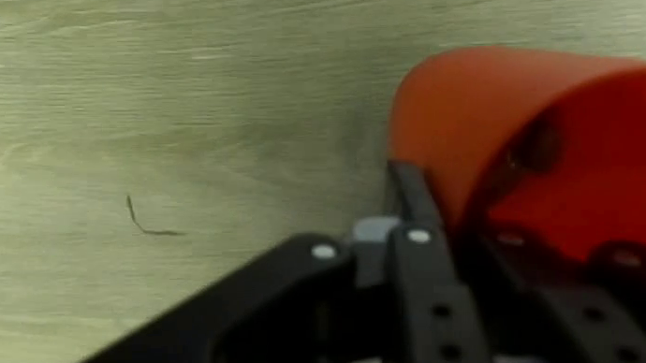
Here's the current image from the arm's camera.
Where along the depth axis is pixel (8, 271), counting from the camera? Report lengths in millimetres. 430 mm.
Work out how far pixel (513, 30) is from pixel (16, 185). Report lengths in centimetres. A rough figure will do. approx 29 cm
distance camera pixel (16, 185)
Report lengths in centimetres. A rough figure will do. Around 40 cm.
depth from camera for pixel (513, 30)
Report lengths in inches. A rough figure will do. Around 12 in.
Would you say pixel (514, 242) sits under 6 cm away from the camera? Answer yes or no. No
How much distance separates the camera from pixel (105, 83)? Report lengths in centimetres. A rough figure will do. Looks like 36 cm.
